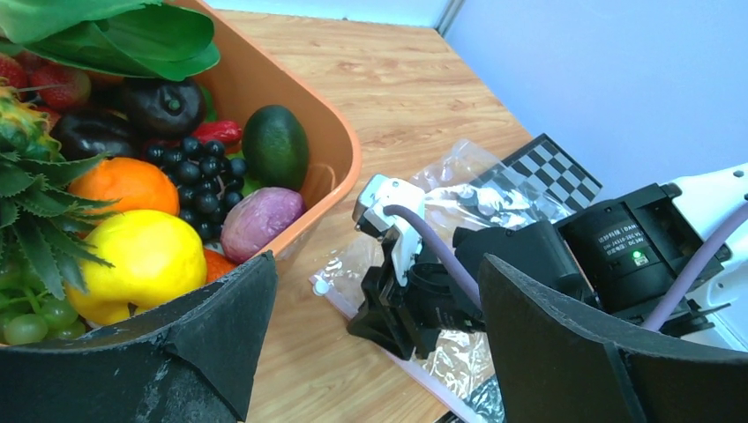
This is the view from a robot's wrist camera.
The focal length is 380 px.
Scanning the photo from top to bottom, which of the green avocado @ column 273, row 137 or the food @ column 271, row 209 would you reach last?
The food.
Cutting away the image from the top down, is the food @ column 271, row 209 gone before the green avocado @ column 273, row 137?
No.
